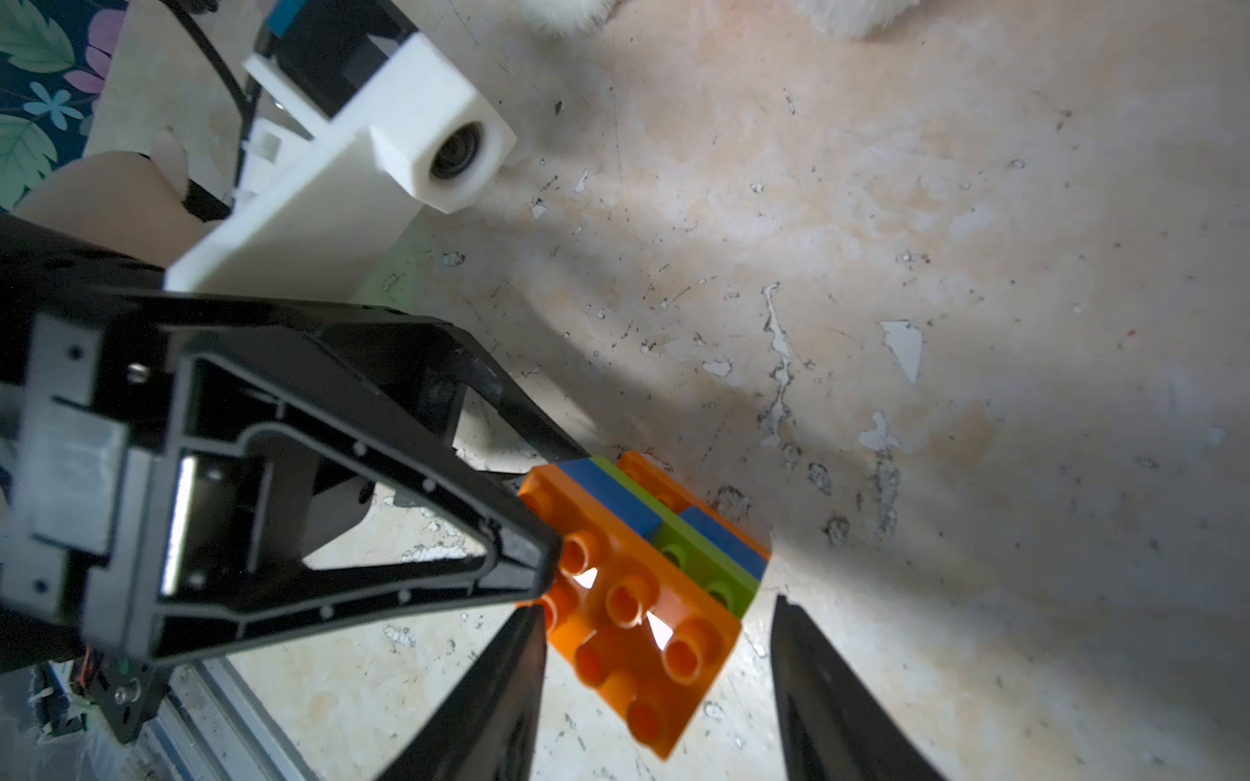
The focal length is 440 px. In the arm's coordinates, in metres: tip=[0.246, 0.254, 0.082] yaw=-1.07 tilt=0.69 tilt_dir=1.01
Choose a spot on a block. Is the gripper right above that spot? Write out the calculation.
Block: pixel (643, 575)
Spot straight below the gripper: (649, 626)
Error right in the image ≈ -0.001 m
Error up in the image ≈ 0.010 m
Image right, in the arm's axes = (cos(yaw), sin(yaw)) = (cos(-1.07), sin(-1.07)) = (0.480, -0.877)
Image up, in the arm's axes = (-sin(yaw), cos(yaw)) = (0.877, 0.480)
Move = error right · image right + error up · image up = -0.001 · (0.480, -0.877) + 0.010 · (0.877, 0.480) = (0.008, 0.006) m
New position = tip + move = (0.246, 0.254) + (0.008, 0.006) = (0.254, 0.260) m
Length of the move = √(0.008² + 0.006²) = 0.010 m
Lined up (within 0.02 m)? 0.010 < 0.02, so yes
